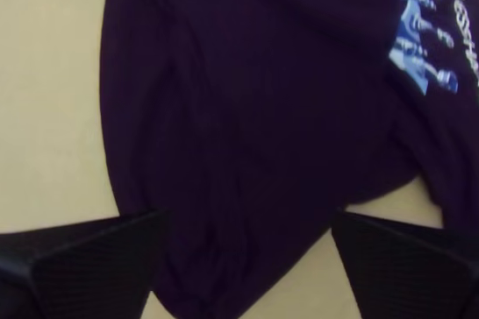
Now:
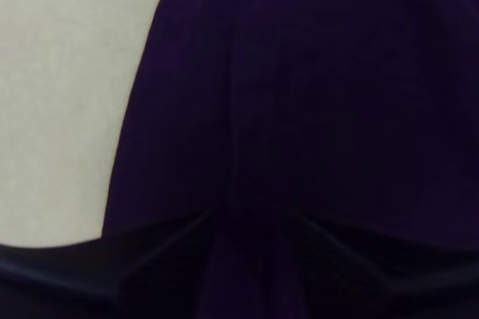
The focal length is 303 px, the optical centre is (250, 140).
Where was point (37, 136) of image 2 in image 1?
[72, 78]
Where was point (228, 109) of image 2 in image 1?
[166, 52]
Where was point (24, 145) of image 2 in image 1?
[63, 84]
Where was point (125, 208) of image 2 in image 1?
[119, 102]
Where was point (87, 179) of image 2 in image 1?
[100, 92]
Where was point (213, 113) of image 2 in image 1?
[160, 54]
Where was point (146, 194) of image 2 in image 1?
[130, 92]
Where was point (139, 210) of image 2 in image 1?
[126, 101]
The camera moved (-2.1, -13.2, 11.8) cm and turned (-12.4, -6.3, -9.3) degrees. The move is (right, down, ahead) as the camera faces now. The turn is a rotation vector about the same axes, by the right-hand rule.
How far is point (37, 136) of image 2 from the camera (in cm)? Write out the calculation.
Match in image 1: (72, 78)
Lens distortion: too large to triangulate
Depth ~ 11.9 cm
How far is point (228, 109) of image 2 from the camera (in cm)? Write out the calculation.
Match in image 1: (166, 52)
Lens distortion: too large to triangulate
Depth ~ 12.5 cm
